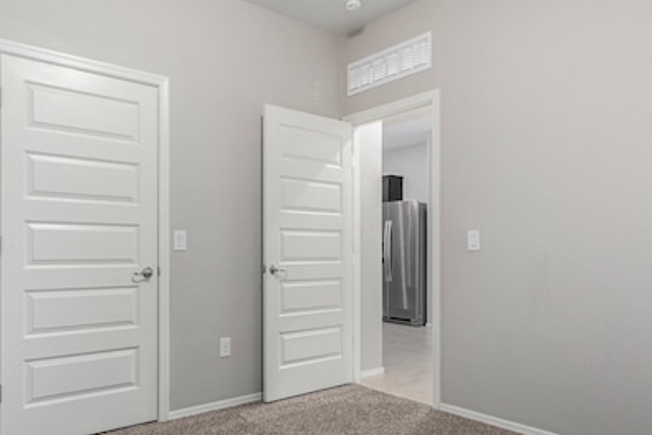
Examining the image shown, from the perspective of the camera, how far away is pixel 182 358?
3.11 meters

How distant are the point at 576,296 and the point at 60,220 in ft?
9.10

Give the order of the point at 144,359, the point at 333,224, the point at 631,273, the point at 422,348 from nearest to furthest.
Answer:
the point at 631,273 → the point at 144,359 → the point at 333,224 → the point at 422,348

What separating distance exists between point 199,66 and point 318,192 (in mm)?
1171

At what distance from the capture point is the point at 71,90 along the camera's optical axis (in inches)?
110

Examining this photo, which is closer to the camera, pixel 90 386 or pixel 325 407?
pixel 90 386

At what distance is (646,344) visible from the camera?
7.99ft

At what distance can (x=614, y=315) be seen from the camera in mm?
2549

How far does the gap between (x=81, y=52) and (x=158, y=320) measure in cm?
157

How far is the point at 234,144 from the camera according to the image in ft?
11.3

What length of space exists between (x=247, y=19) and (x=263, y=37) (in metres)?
0.16

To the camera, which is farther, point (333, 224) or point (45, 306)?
point (333, 224)

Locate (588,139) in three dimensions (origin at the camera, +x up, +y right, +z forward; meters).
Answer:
(0.40, 1.36, 2.71)

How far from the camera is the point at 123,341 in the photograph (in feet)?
9.49

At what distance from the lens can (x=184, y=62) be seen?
326 cm

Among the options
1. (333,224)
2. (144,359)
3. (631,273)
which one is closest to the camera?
(631,273)

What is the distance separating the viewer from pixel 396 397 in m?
3.51

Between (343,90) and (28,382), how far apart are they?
116 inches

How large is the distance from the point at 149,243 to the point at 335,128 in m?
1.64

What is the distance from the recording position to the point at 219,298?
3.31m

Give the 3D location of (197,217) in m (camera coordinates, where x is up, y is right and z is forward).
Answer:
(-0.01, -0.82, 3.24)

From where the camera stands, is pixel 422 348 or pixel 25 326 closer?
pixel 25 326

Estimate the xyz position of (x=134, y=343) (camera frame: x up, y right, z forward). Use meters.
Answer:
(-0.74, -1.12, 2.93)
